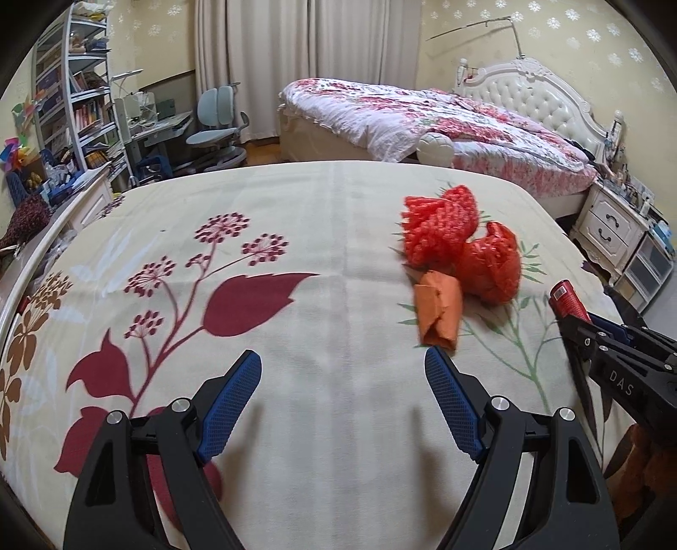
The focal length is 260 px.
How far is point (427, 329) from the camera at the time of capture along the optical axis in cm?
14.7

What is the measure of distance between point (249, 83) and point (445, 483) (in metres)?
2.875

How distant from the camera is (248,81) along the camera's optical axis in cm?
183.5

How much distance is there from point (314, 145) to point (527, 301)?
4.406 feet

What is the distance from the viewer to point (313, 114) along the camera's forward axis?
3.237ft

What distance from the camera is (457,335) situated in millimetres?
142

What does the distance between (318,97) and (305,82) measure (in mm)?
654

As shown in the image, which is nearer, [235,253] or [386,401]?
[386,401]

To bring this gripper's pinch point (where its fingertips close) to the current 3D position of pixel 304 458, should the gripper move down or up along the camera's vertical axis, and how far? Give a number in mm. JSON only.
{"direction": "down", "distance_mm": 48}

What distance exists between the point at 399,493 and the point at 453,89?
339.9cm

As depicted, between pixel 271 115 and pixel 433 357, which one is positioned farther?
pixel 271 115

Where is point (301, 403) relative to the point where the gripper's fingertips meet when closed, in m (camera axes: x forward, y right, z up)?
(-0.008, -0.019, -0.026)

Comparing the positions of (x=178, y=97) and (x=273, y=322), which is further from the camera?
(x=178, y=97)

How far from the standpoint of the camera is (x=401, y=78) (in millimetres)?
2307

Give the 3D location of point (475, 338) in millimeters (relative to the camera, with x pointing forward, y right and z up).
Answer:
(149, 88, -35)

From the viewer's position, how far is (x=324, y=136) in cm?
97.6

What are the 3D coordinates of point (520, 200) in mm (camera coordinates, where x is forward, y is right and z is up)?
(310, 274, 128)

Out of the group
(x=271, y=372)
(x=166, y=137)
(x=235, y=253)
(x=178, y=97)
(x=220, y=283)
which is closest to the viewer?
(x=271, y=372)

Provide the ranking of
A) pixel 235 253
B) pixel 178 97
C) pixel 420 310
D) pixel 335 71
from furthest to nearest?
pixel 335 71 → pixel 178 97 → pixel 235 253 → pixel 420 310

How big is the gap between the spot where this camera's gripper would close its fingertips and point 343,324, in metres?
0.029

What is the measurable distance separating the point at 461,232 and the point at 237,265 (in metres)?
0.171

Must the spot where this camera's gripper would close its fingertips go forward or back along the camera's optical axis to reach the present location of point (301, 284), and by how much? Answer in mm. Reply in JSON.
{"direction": "forward", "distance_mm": 50}

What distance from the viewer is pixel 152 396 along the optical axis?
115mm

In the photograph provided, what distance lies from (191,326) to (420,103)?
51.72 inches

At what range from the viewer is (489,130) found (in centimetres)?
70.4

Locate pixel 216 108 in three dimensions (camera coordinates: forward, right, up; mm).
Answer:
(1686, -1084, 1538)

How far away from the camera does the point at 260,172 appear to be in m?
0.329
